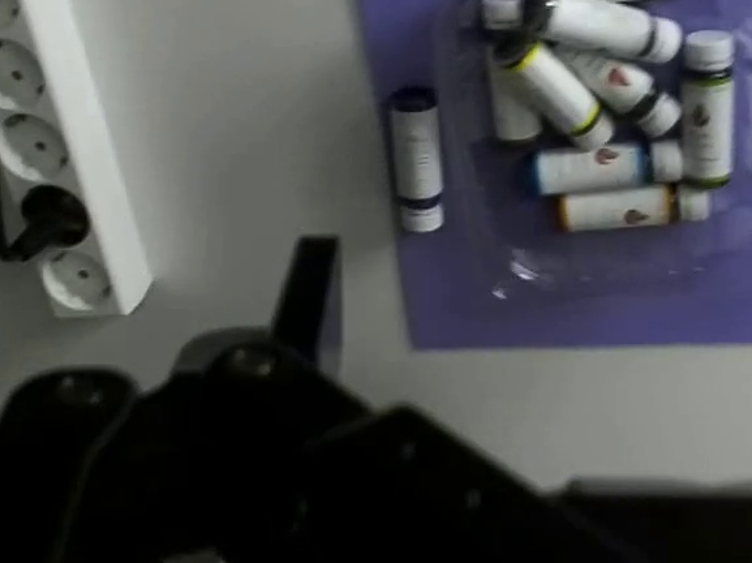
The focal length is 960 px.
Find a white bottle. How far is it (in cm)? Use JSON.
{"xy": [710, 48], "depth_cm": 46.2}
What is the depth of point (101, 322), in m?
0.62
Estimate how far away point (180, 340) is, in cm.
61.4
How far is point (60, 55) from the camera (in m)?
0.51
